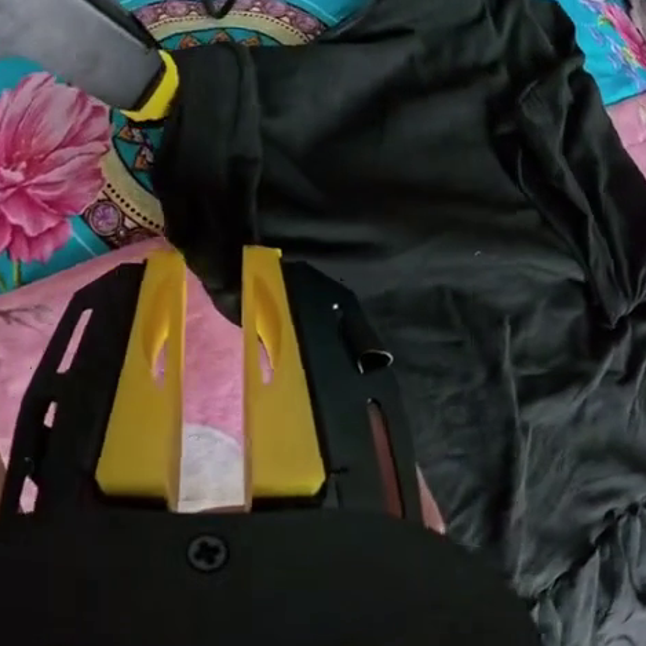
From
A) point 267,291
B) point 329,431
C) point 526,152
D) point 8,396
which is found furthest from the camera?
point 526,152

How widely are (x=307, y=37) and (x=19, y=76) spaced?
20.0 centimetres

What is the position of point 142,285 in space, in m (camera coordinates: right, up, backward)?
(-0.046, 0.009, -0.091)

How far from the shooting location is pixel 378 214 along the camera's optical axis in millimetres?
183

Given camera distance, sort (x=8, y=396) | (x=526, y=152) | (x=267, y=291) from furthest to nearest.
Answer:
1. (x=526, y=152)
2. (x=8, y=396)
3. (x=267, y=291)

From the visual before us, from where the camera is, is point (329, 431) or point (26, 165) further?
point (26, 165)

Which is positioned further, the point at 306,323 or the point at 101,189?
the point at 101,189

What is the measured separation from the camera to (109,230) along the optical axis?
0.178 m

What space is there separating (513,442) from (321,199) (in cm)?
17.0

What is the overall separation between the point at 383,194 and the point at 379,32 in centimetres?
12.0

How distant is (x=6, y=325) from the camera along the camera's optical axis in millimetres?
162

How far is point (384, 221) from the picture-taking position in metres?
0.181

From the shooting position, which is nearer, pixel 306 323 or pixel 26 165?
pixel 306 323

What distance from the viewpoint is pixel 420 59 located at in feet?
0.737

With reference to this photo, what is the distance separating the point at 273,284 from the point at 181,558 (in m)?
0.069

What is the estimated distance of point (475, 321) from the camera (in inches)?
8.27

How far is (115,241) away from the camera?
0.178 meters

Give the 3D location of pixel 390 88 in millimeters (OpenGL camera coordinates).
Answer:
(48, 136, -208)

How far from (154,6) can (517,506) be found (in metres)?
0.390

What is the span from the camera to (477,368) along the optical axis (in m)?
0.209

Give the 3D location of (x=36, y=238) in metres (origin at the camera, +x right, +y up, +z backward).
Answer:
(-0.158, 0.043, -0.170)

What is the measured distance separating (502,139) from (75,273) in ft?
0.922

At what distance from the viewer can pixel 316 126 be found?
0.596ft
